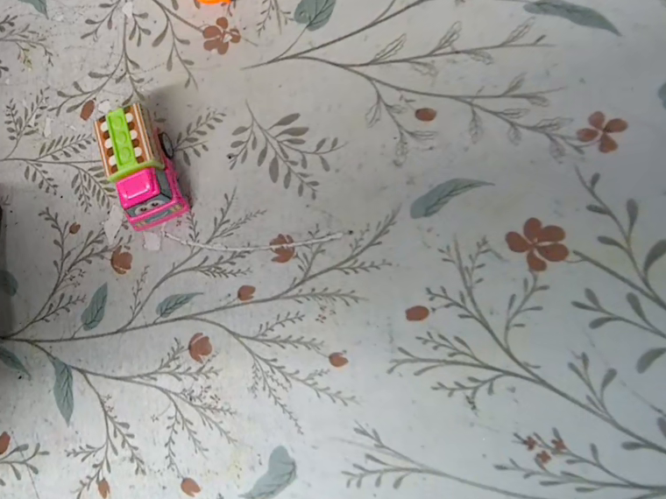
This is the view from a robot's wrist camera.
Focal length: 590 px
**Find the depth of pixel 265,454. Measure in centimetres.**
26.1

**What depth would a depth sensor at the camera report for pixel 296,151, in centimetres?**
27.3

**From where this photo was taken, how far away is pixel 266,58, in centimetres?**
27.9

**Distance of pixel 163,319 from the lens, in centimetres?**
27.3

